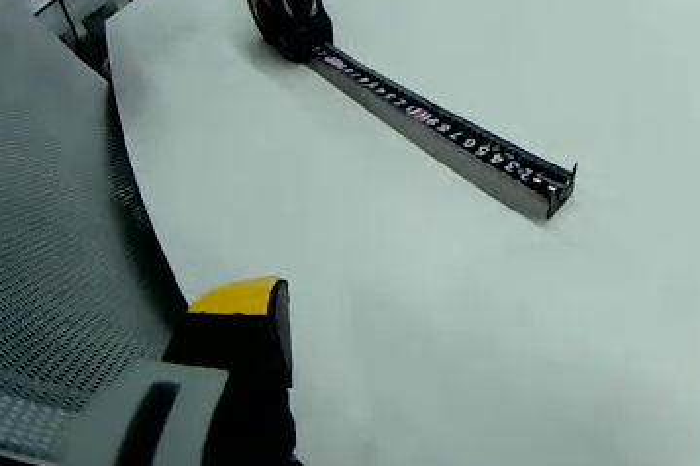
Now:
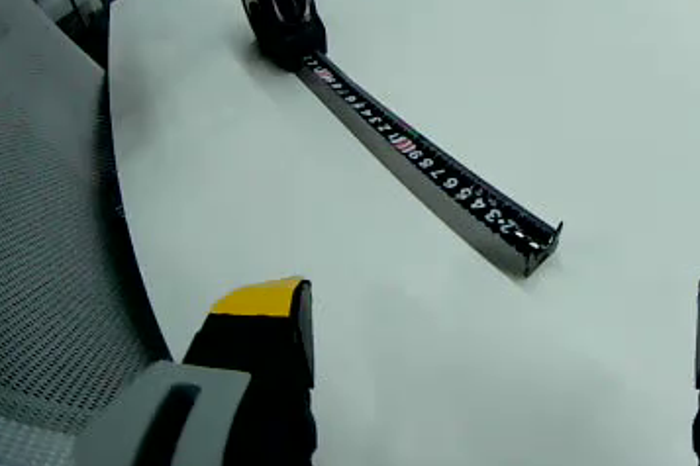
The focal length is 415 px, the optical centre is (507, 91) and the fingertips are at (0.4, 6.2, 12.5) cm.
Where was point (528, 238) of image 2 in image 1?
[547, 182]
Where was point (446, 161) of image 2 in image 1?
[462, 125]
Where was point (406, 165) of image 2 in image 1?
[425, 133]
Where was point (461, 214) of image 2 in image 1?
[483, 168]
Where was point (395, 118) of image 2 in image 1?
[408, 93]
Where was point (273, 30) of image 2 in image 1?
[283, 24]
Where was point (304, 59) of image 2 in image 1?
[314, 50]
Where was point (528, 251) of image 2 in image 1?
[548, 194]
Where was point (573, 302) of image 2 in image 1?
[589, 260]
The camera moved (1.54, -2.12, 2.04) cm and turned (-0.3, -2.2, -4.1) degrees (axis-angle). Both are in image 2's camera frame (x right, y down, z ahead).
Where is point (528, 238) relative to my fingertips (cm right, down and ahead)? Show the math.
Match in image 1: (547, 182)
Lens distortion: too large to triangulate
Estimated depth ≈ 18.6 cm
Right of the camera ≈ 1.0 cm
Down from the camera ≈ 7.0 cm
From the fingertips = (right, down, depth) - fingertips = (1.0, 7.0, 18.6) - (0.4, 6.2, 12.5) = (0.6, 0.8, 6.1) cm
Between the fingers? no
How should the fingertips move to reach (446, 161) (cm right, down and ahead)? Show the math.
Match in image 1: (462, 125)
Lens distortion: small
Without the rotation = (462, 125) rotated by (0.3, 2.2, 4.1) degrees = (476, 120)
Parallax in y = 120 - 161 = -41 px
Pixels from centre = 120 - 91 = 29 px
Depth = (focal length · move down - pixels from centre · move ahead) / parallax = (415 · (-2.12) - 29 · 2.04) / (-41) = (-879.8 - 59.16) / (-41) = -938.96 / (-41) = 22.9 cm
Right of the camera = (x - centre x) · depth / focal length = (446 - 507) · 22.9 / 415 = -3.4 cm
Down from the camera = (y - centre y) · depth / focal length = (161 - 91) · 22.9 / 415 = 3.9 cm
From the fingertips = (right, down, depth) - fingertips = (-3.4, 3.9, 22.9) - (0.4, 6.2, 12.5) = (-3.8, -2.3, 10.4) cm
Between the fingers? no
